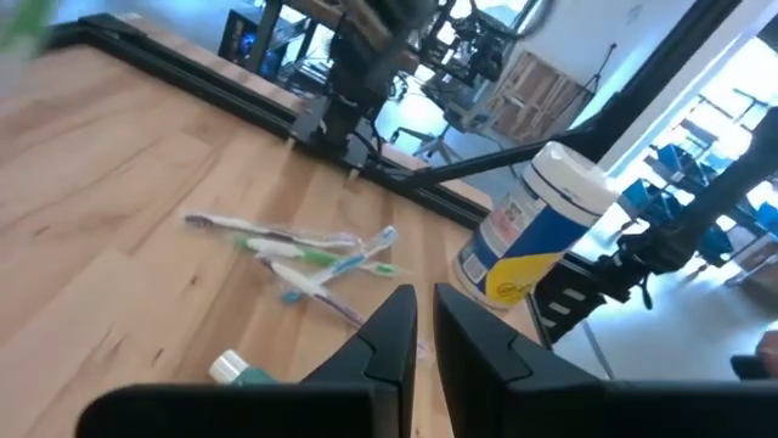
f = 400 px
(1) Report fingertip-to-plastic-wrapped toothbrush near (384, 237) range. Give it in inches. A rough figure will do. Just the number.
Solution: 16
